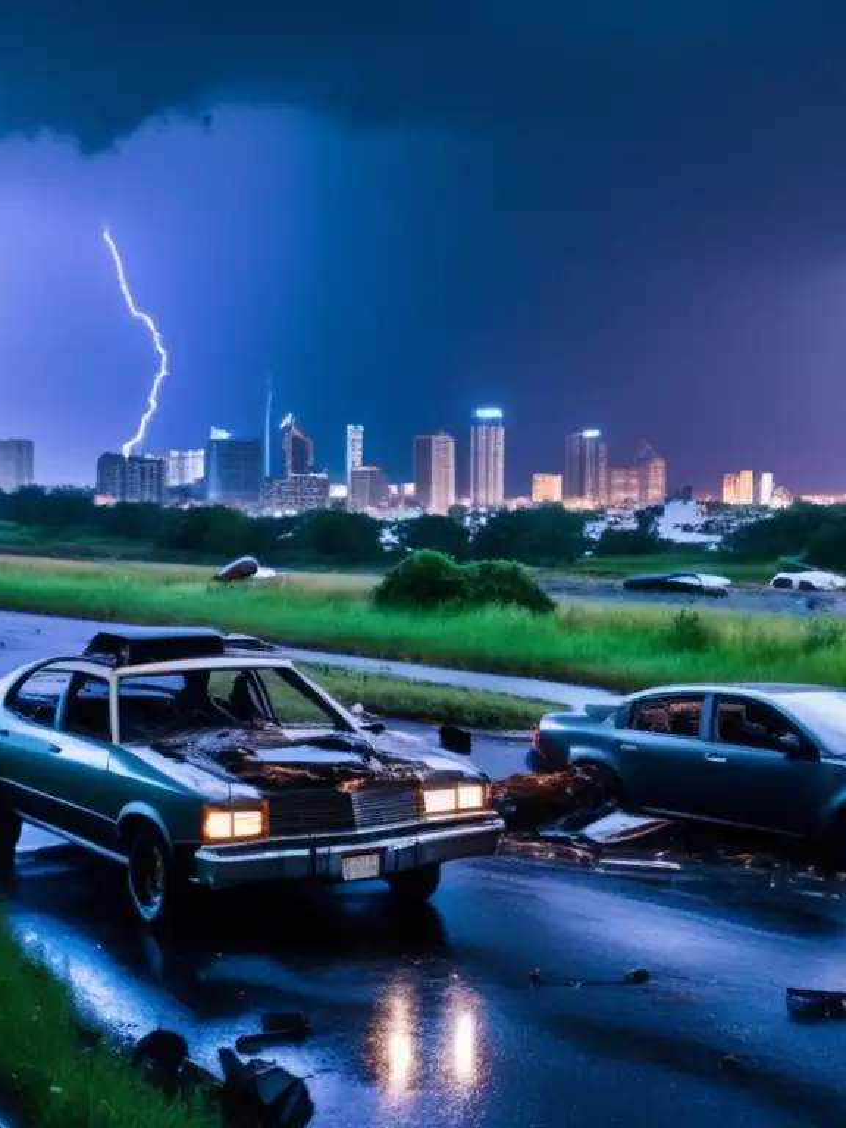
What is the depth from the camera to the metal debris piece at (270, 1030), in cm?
653.5
